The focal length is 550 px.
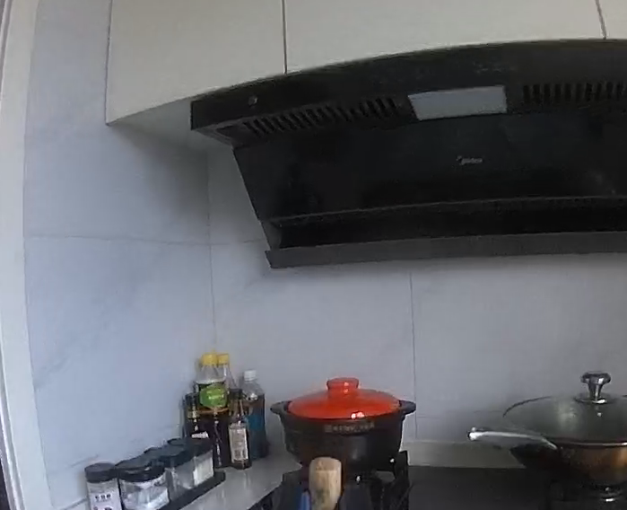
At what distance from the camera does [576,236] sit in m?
0.961

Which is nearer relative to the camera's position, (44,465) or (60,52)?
(44,465)

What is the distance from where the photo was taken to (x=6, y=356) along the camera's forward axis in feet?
2.407

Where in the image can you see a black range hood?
(465, 164)

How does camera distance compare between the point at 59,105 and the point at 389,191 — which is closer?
the point at 59,105

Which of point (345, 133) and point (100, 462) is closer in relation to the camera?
point (100, 462)

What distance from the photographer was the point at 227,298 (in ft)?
4.320

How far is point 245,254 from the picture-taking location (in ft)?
4.296

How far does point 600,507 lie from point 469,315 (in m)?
0.507

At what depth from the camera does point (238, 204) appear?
4.356 feet

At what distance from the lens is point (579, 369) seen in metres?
1.018

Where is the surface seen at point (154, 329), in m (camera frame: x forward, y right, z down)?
(1.101, -0.328, 0.146)

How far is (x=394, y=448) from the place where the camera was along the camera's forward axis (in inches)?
34.85

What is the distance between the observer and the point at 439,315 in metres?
1.138

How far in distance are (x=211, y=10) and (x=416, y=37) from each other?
1.252 ft

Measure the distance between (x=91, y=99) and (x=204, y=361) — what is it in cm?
61.1

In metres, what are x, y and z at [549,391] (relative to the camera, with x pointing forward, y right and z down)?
(1.038, 0.488, 0.266)

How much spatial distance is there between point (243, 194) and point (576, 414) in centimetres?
89.8
